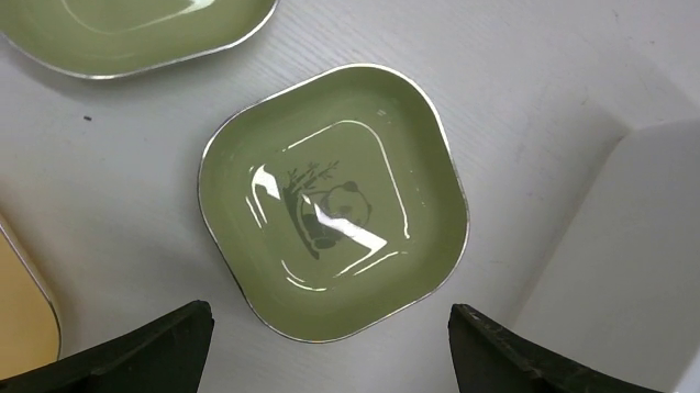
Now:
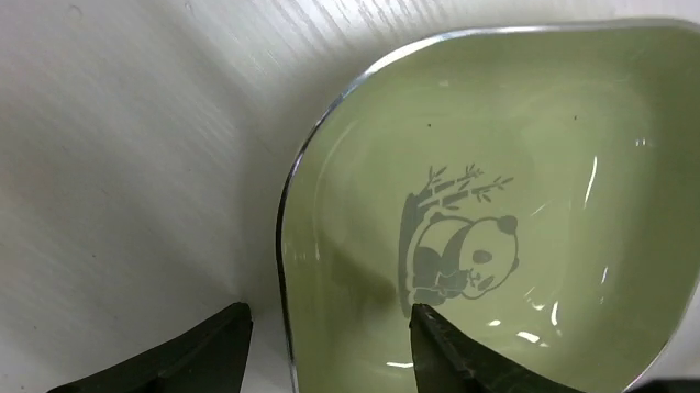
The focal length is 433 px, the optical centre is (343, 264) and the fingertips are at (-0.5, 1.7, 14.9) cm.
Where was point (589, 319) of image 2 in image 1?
[427, 226]
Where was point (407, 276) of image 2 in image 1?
[304, 233]
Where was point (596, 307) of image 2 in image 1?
[425, 213]
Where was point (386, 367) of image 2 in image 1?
[319, 293]
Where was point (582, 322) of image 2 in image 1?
[424, 228]
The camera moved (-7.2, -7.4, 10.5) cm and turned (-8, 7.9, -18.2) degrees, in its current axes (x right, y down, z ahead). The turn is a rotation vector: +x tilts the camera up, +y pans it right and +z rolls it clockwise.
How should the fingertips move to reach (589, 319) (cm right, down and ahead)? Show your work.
Match in image 1: (427, 226)
Lens distortion: small
With the camera's turn undone = (427, 226) rotated by (8, -7.9, 18.2) degrees = (385, 185)
Disparity in x = 385 − 589 = -204 px
Pixels from centre = 385 − 343 = 42 px
Depth = (focal length × move right − pixels from centre × move ahead) ÷ disparity = (433 × (-7.2) − 42 × 10.5) ÷ (-204) = (-3117.6 − 441) ÷ (-204) = -3558.6 ÷ (-204) = 17.4 cm
Right of the camera ≈ 10.0 cm
Down from the camera ≈ 2.3 cm
From the fingertips = (right, down, depth) − fingertips = (10.0, 2.3, 17.4) − (-0.5, 1.7, 14.9) = (10.5, 0.6, 2.5) cm
Is that point where the fingertips would close? no
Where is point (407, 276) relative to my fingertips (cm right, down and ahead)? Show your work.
Match in image 1: (304, 233)
Lens distortion: small
With the camera's turn undone = (304, 233) rotated by (8, -7.9, 18.2) degrees = (264, 150)
Disparity in x = 264 − 407 = -143 px
Pixels from centre = 264 − 343 = -79 px
Depth = (focal length × move right − pixels from centre × move ahead) ÷ disparity = (433 × (-7.2) − (-79) × 10.5) ÷ (-143) = (-3117.6 − (-829.5)) ÷ (-143) = -2288.1 ÷ (-143) = 16.0 cm
Right of the camera = (x − centre x) × depth ÷ focal length = (407 − 343) × 16.0 ÷ 433 = 2.4 cm
Down from the camera = (y − centre y) × depth ÷ focal length = (276 − 264) × 16.0 ÷ 433 = 0.4 cm
From the fingertips = (right, down, depth) − fingertips = (2.4, 0.4, 16.0) − (-0.5, 1.7, 14.9) = (2.9, -1.3, 1.1) cm
Is that point where the fingertips would close? no
